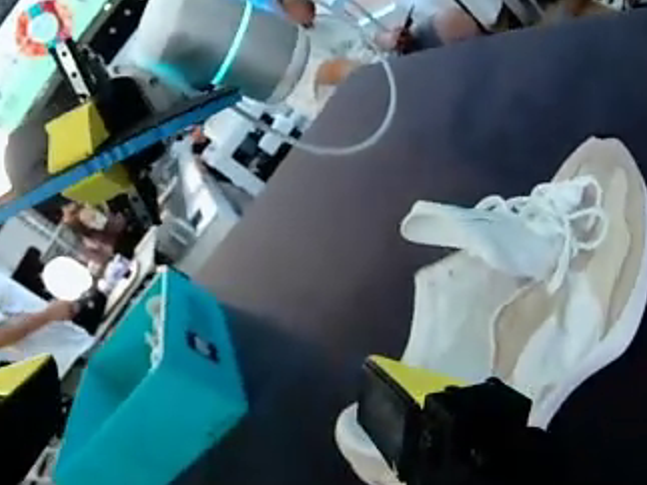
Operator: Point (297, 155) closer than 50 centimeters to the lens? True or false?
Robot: false
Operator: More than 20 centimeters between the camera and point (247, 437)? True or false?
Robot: true
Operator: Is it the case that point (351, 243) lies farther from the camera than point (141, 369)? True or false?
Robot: false
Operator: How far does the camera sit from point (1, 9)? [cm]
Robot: 399.7 centimeters.
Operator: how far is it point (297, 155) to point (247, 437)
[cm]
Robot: Close to 72.0 centimeters.
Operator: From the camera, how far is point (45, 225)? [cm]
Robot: The camera is 511.2 centimeters from point (45, 225).
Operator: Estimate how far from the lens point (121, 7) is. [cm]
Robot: Approximately 520.4 centimeters.
